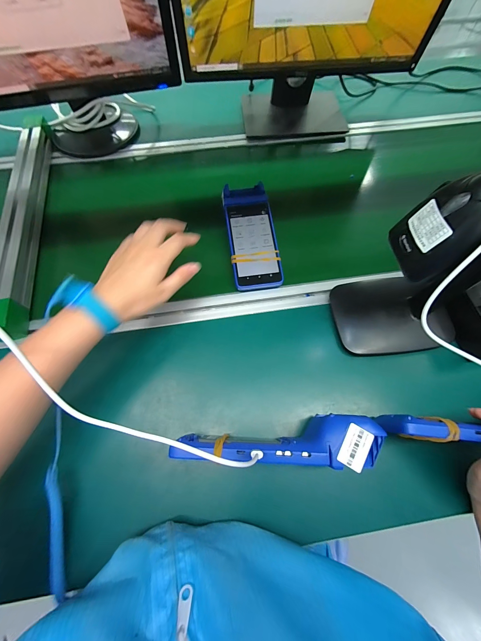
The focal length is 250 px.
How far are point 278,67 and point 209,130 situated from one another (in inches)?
8.09

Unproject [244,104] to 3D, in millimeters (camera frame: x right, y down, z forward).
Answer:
(11, -564, 648)

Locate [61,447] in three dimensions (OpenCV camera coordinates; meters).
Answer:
(-0.208, 0.148, 0.288)

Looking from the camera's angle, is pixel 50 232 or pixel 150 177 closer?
pixel 50 232

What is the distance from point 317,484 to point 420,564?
0.596 m

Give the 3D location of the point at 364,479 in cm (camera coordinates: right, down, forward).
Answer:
(15.4, 19.8, 30.8)

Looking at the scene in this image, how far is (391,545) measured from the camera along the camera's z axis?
2.206 ft

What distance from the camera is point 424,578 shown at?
599 mm

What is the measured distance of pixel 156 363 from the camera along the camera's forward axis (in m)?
0.372

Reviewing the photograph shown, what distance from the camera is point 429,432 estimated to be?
257 mm

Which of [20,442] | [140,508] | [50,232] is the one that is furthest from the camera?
[50,232]

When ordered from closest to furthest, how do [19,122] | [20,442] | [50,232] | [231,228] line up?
[20,442] → [231,228] → [50,232] → [19,122]

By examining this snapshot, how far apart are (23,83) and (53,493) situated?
2.359ft

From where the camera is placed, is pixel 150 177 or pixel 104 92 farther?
pixel 150 177

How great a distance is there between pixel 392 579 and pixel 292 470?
677mm

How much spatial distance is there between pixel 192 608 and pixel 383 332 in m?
0.372

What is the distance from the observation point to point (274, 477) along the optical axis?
325 millimetres

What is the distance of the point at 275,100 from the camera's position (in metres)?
0.629

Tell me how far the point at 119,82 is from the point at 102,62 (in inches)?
1.71

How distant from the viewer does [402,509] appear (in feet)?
0.962

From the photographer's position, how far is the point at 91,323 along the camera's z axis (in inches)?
10.54

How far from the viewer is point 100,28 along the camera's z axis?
44.7 cm

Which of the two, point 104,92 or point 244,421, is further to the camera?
point 104,92
